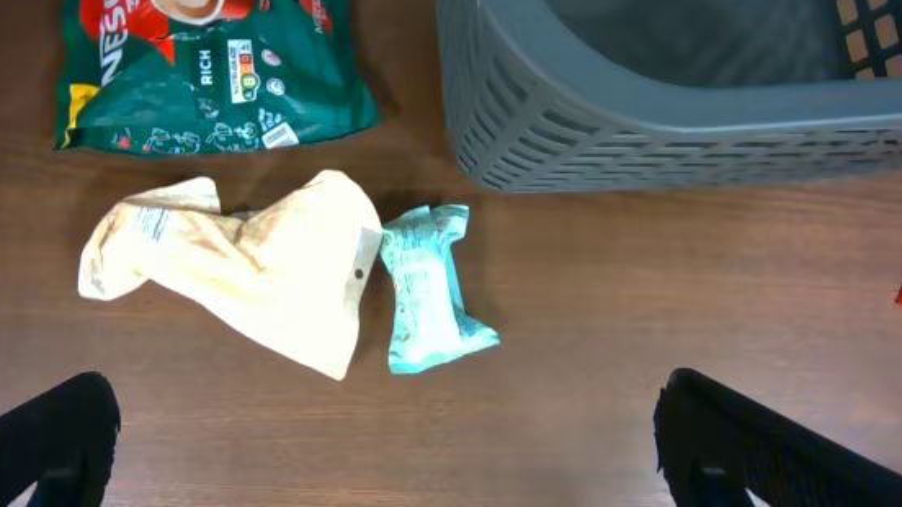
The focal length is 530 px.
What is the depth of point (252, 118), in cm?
38.0
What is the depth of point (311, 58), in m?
0.40
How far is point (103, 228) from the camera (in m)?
0.37
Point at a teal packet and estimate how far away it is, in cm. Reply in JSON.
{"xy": [438, 334], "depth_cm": 37.7}
